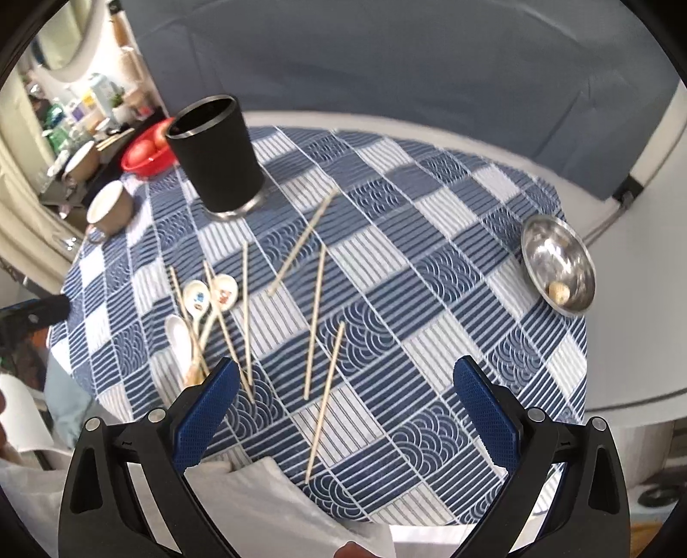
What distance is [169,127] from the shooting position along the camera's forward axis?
25.4 centimetres

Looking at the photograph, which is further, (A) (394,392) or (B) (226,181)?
(B) (226,181)

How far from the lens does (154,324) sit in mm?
305

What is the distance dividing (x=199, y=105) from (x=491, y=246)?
47.0 cm

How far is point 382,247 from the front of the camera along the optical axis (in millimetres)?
346

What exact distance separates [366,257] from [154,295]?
318mm

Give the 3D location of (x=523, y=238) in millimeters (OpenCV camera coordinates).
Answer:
(246, -57, 300)

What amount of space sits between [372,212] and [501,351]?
26.0 centimetres

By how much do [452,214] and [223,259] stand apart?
1.122 feet

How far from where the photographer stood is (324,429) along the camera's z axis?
0.836 ft

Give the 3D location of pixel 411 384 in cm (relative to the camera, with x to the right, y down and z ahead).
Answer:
(7.6, 11.7, 27.4)

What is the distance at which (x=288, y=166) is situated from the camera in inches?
16.50

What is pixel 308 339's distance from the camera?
0.976ft

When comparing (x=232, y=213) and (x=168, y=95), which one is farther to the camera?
(x=168, y=95)

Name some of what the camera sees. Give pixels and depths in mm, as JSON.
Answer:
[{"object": "chopsticks", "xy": [313, 326], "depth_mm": 302}, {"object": "steel dish", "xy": [558, 266], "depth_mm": 323}]

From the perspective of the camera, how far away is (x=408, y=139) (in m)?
0.447

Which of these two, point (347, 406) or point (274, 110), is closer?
point (347, 406)

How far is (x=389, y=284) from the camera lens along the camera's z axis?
325 millimetres
